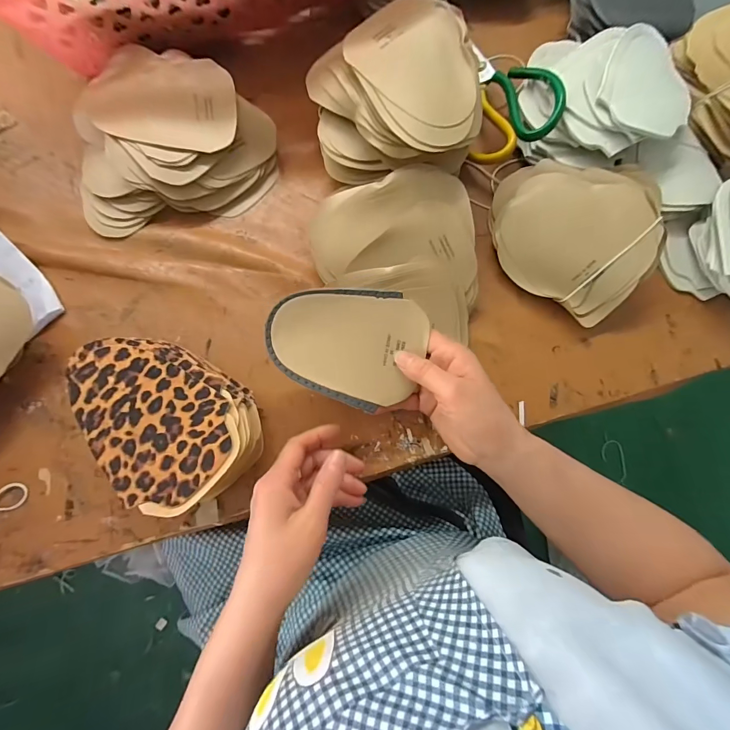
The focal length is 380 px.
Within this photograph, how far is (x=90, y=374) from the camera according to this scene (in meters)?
0.294

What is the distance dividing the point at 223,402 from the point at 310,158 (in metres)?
0.284

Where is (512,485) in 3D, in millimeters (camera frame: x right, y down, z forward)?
(125, 102, 321)

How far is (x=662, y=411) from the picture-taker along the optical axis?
1102 mm

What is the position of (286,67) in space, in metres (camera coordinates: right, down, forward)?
(-0.090, -0.341, 0.433)

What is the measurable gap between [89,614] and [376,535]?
0.947 metres

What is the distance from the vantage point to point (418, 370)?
0.312 m

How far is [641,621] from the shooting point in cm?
19.1

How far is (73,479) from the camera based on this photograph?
346 mm

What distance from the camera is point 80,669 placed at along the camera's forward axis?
888 millimetres

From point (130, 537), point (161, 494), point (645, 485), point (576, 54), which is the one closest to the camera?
point (161, 494)

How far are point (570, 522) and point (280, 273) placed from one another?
34.8cm

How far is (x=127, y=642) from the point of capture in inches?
35.70

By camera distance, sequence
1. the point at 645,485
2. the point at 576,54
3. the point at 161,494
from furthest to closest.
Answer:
the point at 645,485
the point at 576,54
the point at 161,494

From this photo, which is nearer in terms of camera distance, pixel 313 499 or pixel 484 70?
pixel 313 499

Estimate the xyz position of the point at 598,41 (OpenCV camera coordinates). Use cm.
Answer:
(24.1, -33.4, 39.1)

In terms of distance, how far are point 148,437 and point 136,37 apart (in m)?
0.385

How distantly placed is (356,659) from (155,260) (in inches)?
14.99

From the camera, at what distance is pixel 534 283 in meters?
0.396

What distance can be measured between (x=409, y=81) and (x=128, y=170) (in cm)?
27.0

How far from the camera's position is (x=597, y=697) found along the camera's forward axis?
17.0 centimetres

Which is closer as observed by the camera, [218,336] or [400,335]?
[400,335]
